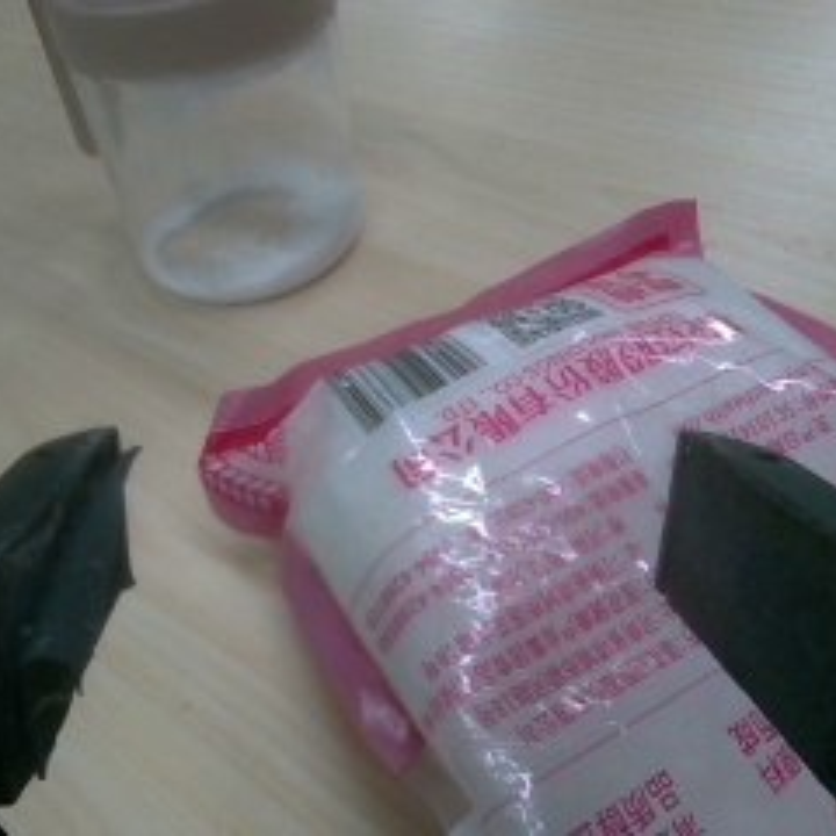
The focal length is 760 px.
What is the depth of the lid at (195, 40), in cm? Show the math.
True span ≈ 6.5 cm
Edge pixels: (57, 40), (304, 40)
Span in the image = 304 - 57 = 247 px
Depth = focal length * true span / span in the image = 760 * 6.5 / 247 = 20.0 cm
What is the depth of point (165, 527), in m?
0.188
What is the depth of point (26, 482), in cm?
8.0
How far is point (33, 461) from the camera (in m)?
0.085
